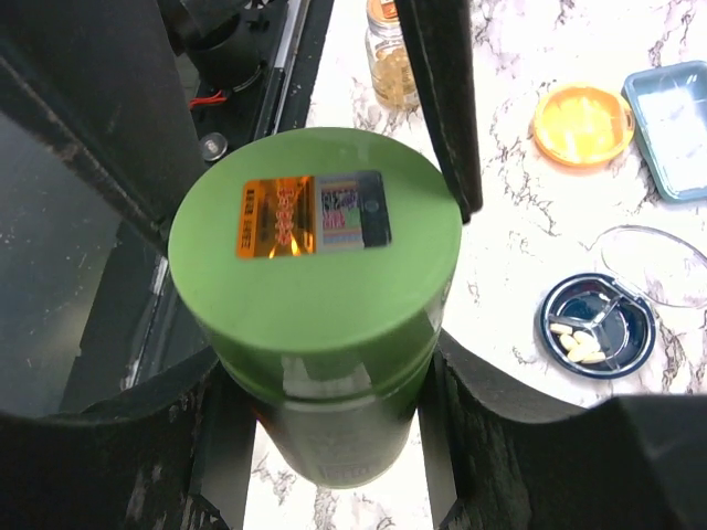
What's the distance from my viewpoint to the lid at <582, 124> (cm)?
about 35.0 cm
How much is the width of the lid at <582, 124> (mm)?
about 74 mm
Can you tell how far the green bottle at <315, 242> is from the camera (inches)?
about 2.7 in
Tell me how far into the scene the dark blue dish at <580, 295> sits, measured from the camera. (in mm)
about 310 mm
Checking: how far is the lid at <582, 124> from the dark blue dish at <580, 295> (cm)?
about 14.4 cm
